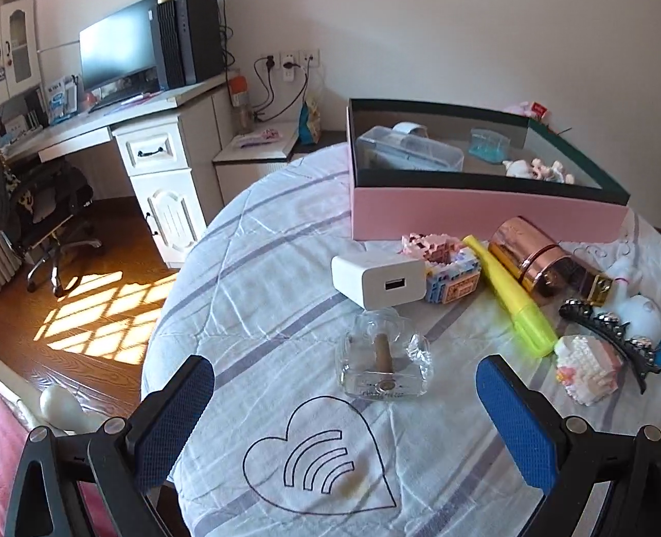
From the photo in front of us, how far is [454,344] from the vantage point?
16.9 cm

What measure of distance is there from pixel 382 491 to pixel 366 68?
1.412 meters

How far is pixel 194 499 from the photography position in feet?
0.362

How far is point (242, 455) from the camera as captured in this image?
0.126 m

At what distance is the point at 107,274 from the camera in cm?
130.1

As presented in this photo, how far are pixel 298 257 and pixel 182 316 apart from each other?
92mm

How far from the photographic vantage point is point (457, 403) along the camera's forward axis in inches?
5.58

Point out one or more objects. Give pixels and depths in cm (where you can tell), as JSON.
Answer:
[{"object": "rose-gold cylinder", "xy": [535, 257], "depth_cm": 17.5}, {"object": "striped bedspread", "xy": [257, 257], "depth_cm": 22.8}, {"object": "black hair clip", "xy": [612, 339]}, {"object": "white USB charger", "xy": [379, 282], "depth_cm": 16.2}, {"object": "clear glass bottle", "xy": [384, 362]}, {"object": "heart drawing", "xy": [319, 463], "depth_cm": 12.3}]

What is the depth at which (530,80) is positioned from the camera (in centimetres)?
104.7

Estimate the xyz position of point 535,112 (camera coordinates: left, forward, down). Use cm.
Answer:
(-94.5, 111.5, -72.9)

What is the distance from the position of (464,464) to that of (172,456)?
4.78 inches

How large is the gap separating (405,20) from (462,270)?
131.6cm

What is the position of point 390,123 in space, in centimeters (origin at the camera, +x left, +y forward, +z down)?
(-8.1, 39.6, -19.8)

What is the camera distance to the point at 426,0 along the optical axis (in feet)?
2.969

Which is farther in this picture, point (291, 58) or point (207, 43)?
point (291, 58)

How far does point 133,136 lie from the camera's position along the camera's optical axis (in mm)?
867

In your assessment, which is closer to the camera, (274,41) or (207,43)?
(207,43)

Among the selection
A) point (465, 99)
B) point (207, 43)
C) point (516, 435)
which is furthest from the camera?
point (465, 99)
